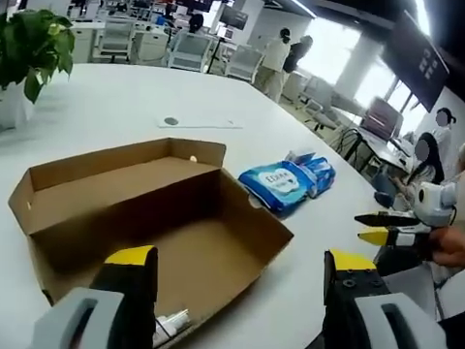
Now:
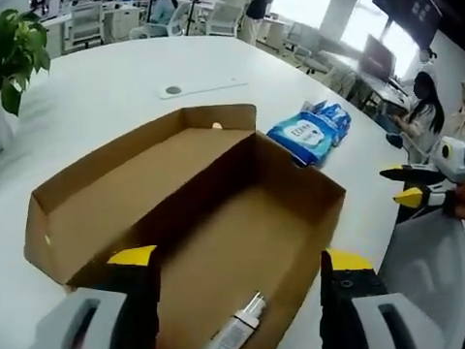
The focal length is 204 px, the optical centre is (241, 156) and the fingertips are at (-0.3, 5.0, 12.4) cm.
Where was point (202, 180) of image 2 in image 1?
[161, 197]
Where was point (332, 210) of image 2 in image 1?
[278, 251]
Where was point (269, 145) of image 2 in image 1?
[228, 181]
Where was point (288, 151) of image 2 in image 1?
[248, 190]
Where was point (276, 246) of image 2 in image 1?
[218, 272]
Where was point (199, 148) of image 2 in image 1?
[168, 172]
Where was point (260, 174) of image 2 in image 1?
[221, 207]
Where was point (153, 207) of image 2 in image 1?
[111, 204]
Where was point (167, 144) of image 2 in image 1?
[148, 164]
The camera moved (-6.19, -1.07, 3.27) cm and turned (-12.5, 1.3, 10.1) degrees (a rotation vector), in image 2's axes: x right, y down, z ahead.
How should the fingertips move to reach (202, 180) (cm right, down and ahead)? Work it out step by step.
In image 1: (161, 197)
Lens distortion: too large to triangulate
Estimated depth ≈ 22.3 cm
Right of the camera = (x - centre x) * depth / focal length = (202 - 241) * 22.3 / 204 = -4.3 cm
Down from the camera = (y - centre y) * depth / focal length = (180 - 156) * 22.3 / 204 = 2.6 cm
Offset = (right, down, depth) - fingertips = (-4.3, 2.6, 22.3) - (-0.3, 5.0, 12.4) = (-4.0, -2.4, 9.9) cm
Between the fingers? no
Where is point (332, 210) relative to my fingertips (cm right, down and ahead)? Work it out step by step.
In image 1: (278, 251)
Lens distortion: too large to triangulate
Estimated depth ≈ 24.7 cm
Right of the camera ≈ 12.2 cm
Down from the camera ≈ 7.2 cm
Offset = (right, down, depth) - fingertips = (12.2, 7.2, 24.7) - (-0.3, 5.0, 12.4) = (12.5, 2.2, 12.3) cm
Between the fingers? no
